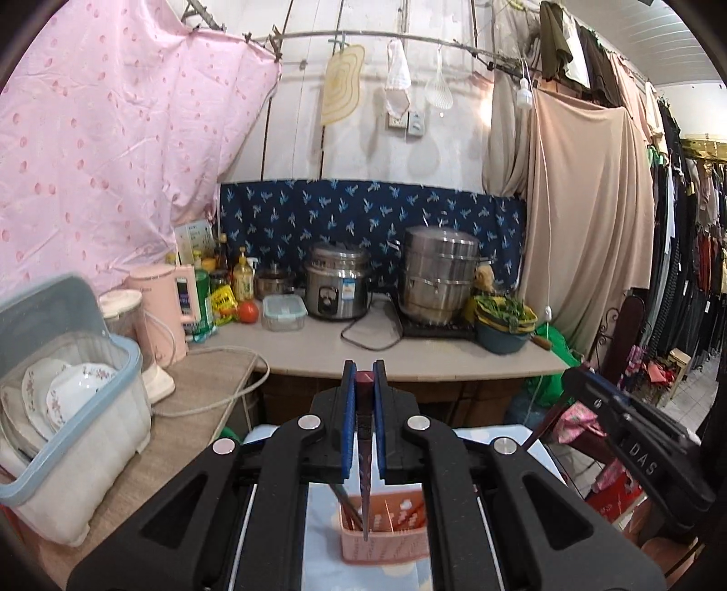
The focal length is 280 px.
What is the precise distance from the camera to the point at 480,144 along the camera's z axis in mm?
1201

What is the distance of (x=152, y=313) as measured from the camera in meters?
0.529

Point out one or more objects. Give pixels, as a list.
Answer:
- pink basket [386, 532]
- chopstick [364, 478]

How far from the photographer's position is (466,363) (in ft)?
2.718

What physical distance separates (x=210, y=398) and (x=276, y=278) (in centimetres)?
66.3

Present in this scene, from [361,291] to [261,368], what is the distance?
0.474m

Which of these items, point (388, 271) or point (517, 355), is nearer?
point (517, 355)

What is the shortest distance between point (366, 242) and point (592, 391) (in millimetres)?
1148

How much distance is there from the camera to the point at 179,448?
0.370 m

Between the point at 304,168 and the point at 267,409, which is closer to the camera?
the point at 267,409

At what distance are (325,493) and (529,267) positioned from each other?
120.9 centimetres

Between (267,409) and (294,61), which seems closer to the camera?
(267,409)

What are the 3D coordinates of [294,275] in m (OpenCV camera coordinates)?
(-0.309, -0.084, 1.212)

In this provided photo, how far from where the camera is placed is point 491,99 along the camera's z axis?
1.110m

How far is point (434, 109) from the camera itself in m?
1.132

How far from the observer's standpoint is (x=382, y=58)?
1.020 meters

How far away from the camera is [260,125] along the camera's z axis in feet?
3.626

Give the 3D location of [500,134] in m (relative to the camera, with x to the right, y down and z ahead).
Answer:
(0.663, -0.782, 1.087)
